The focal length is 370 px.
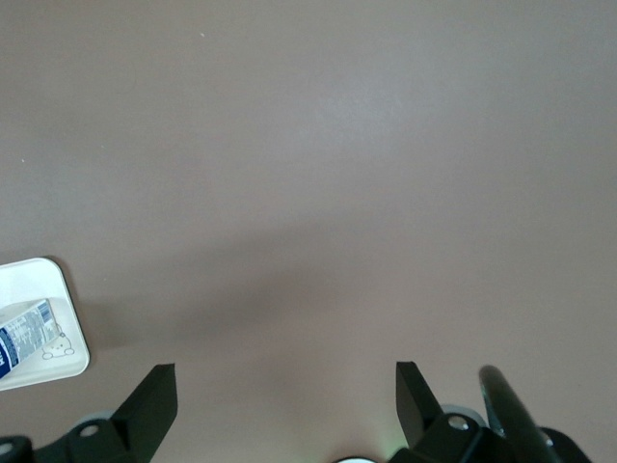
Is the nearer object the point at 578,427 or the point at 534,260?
the point at 534,260

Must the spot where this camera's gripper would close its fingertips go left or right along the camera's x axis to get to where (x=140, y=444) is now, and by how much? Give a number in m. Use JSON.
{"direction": "left", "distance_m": 0.043}

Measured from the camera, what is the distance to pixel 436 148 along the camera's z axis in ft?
1.957

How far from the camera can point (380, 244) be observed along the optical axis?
62.6cm

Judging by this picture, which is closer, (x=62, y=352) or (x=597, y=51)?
(x=597, y=51)

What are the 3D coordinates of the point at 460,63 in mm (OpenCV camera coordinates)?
(232, -263, 573)

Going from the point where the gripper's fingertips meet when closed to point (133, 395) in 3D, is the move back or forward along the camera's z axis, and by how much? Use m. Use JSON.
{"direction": "back", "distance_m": 0.040}

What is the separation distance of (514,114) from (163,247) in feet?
2.007

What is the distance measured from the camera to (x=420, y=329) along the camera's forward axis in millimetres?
653

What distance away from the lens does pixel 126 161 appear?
60.5 centimetres

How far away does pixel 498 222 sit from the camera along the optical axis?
2.025ft

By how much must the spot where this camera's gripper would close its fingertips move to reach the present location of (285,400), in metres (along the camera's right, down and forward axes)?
(-0.035, 0.248, 0.517)

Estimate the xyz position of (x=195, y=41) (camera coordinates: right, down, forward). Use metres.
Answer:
(-0.178, -0.295, 0.572)

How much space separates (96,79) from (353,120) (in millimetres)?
410

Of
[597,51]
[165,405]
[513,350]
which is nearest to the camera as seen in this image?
[165,405]

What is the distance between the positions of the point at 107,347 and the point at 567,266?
817mm

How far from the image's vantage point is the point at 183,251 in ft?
2.073

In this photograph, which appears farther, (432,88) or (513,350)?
(513,350)

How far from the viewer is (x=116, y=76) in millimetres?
582

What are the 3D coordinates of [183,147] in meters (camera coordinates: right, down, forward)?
(-0.205, -0.139, 0.601)

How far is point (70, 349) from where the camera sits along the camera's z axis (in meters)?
0.660

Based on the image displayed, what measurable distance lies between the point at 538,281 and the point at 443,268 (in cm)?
16.6

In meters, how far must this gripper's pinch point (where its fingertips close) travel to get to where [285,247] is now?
0.467

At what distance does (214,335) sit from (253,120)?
375mm

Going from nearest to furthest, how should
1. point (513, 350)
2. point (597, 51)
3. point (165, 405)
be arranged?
point (165, 405)
point (597, 51)
point (513, 350)

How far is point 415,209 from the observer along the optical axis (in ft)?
2.017

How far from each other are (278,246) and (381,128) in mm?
254
